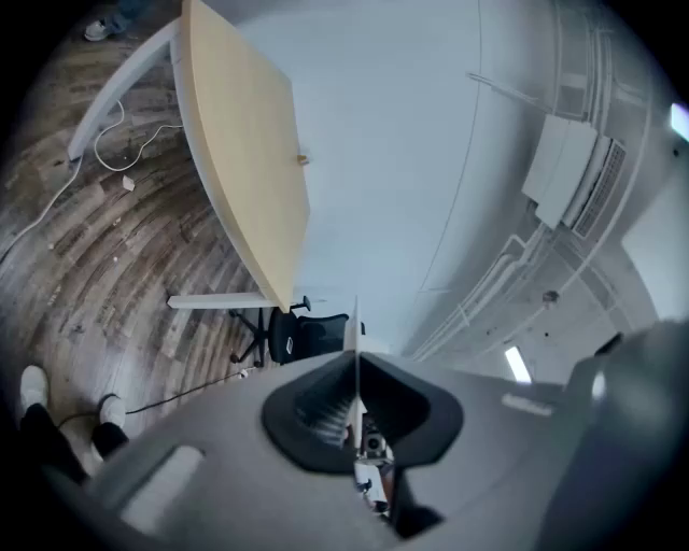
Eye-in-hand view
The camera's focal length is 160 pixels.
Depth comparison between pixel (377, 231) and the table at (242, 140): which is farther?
Pixel (377, 231) is further away.
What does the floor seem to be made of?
The floor seems to be made of wood or wood-look planks.
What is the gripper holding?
The gripper doesn't appear to be holding anything.
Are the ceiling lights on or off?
The ceiling lights are on.
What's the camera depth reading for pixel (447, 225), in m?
Pixel (447, 225) sits about 1.62 m away.
